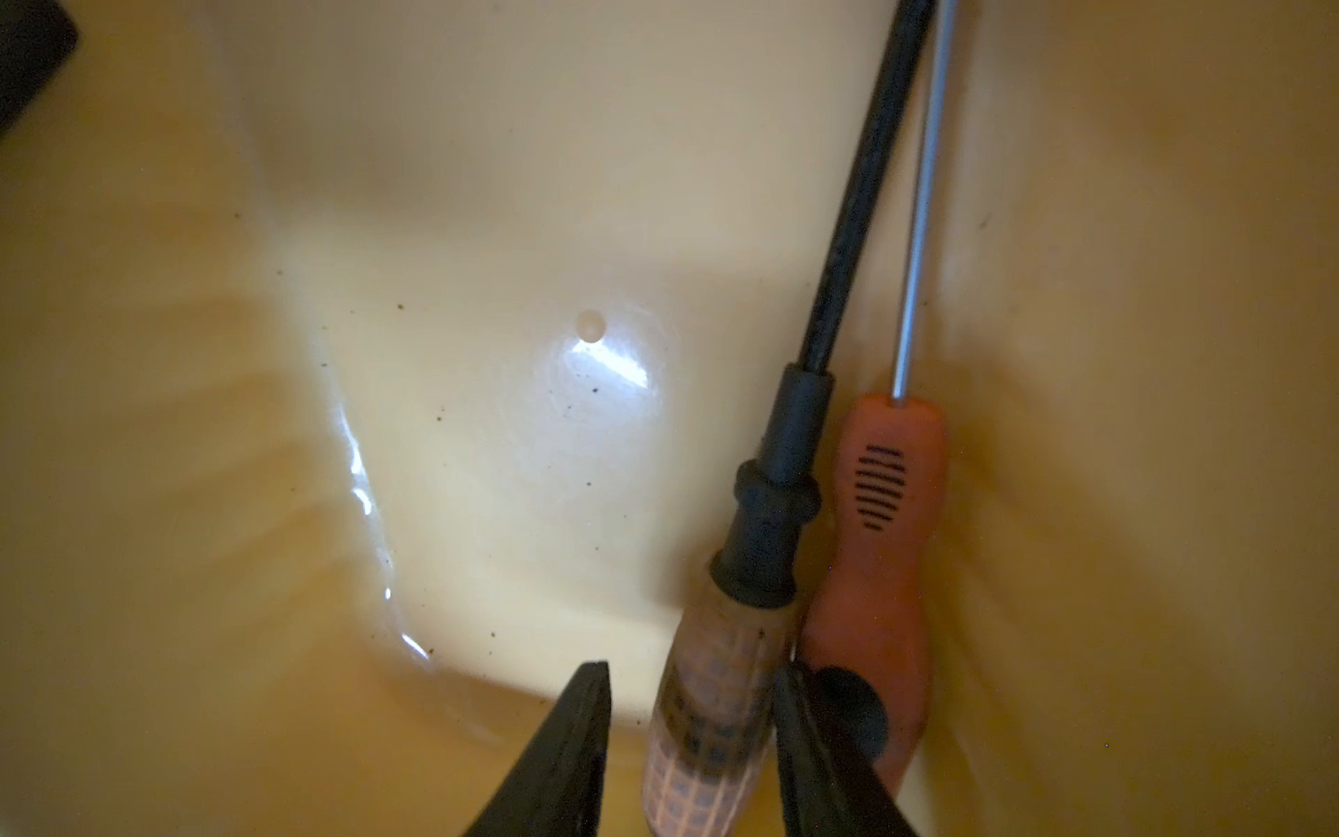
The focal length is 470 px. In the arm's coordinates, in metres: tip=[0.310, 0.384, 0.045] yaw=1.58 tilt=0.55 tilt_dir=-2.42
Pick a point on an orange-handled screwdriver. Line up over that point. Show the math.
Orange-handled screwdriver: pixel (877, 543)
Where the gripper would land: (682, 684)
Gap right in the picture ≈ 0.036 m
Gap up in the picture ≈ 0.030 m
Picture right, in the arm's axes = (cos(yaw), sin(yaw)) = (cos(1.58), sin(1.58)) = (-0.009, 1.000)
Picture up, in the arm's axes = (-sin(yaw), cos(yaw)) = (-1.000, -0.009)
Move = gap right × picture right + gap up × picture up = 0.036 × (-0.009, 1.000) + 0.030 × (-1.000, -0.009) = (-0.030, 0.036) m
New position = tip + move = (0.310, 0.384) + (-0.030, 0.036) = (0.280, 0.420) m
Length of the move = √((-0.030)² + 0.036²) = 0.047 m
Lined up before moving (within 0.02 m)? 0.047 ≥ 0.02, so no
